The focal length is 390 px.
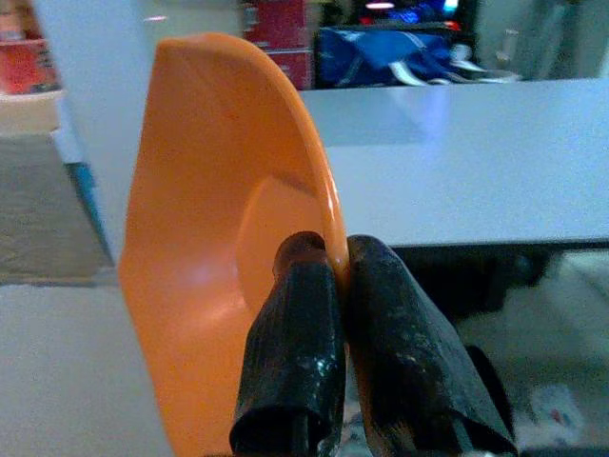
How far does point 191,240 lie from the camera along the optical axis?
0.670ft

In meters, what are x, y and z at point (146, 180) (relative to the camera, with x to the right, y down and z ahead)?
(-0.081, -0.022, 0.196)

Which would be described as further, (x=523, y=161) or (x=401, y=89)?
(x=401, y=89)

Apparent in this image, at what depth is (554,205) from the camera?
0.37 meters

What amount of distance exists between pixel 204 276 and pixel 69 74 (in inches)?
11.90

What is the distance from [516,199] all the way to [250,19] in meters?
0.74

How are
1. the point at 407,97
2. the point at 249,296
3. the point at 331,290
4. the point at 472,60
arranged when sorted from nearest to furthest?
the point at 331,290
the point at 249,296
the point at 407,97
the point at 472,60

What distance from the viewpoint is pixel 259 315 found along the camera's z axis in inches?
2.78

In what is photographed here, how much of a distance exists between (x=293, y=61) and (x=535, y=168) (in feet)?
2.05

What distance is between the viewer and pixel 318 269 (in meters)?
0.07

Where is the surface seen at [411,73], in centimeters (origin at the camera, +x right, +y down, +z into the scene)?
(27.5, -38.5, 99.2)

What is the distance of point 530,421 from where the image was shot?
86.5cm

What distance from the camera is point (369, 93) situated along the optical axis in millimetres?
863

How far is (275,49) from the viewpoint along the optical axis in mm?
898

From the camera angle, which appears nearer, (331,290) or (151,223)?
(331,290)

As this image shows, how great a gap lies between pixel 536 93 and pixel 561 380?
71.8 cm

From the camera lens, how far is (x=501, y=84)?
0.89 m

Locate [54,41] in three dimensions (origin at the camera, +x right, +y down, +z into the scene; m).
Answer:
(-0.236, -0.171, 0.363)

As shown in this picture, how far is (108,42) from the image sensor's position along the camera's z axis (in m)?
0.36

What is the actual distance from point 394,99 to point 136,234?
2.391 feet

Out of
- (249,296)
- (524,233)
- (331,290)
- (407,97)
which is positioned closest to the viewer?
(331,290)

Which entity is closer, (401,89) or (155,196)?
(155,196)

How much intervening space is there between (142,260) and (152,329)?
0.04 metres
